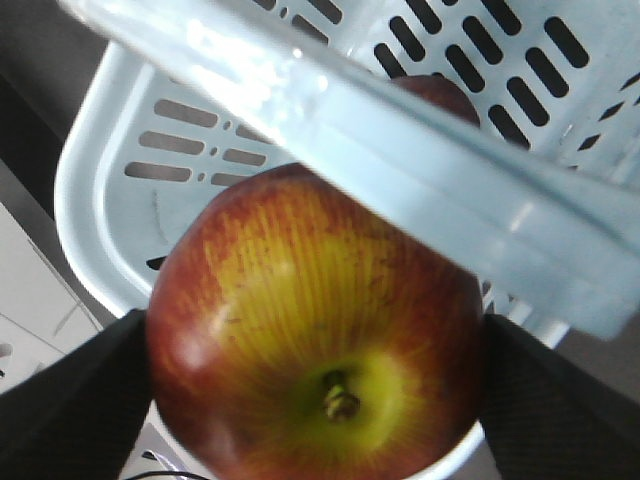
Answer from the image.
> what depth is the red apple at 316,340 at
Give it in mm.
91 millimeters
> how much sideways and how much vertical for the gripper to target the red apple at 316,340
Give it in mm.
Left: 2 millimeters and up: 20 millimeters
